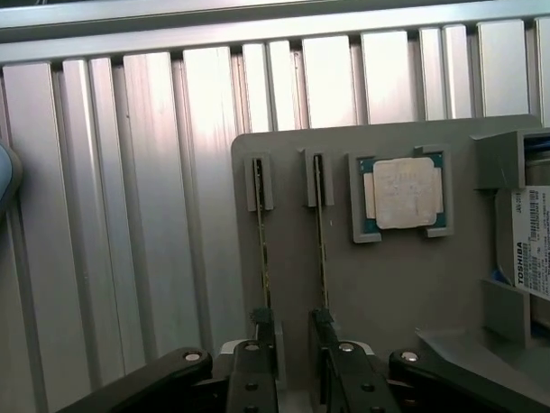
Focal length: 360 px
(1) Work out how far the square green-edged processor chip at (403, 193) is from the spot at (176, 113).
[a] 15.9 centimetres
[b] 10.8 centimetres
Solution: [a]
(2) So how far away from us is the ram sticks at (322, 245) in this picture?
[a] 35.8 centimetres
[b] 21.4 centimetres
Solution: [b]
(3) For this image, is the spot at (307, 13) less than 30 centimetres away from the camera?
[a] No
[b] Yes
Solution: [b]
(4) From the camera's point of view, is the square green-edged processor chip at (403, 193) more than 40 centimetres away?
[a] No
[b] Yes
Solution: [a]
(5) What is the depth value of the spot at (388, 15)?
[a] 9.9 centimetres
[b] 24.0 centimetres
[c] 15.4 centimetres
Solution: [b]
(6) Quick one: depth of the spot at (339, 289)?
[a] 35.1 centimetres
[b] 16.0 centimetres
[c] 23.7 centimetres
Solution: [c]
